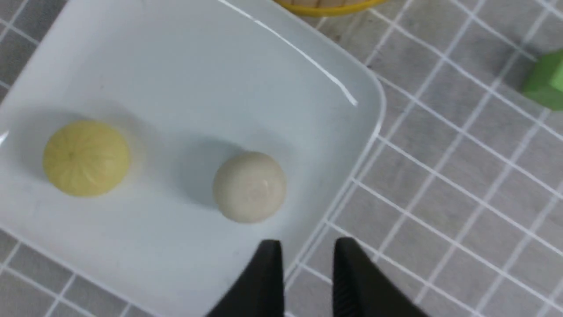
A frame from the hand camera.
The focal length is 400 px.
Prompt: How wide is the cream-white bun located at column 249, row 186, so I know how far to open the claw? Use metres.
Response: 0.050

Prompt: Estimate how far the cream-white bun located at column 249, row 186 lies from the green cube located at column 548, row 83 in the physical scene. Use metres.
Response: 0.220

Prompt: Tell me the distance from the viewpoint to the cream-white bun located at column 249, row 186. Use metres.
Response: 0.261

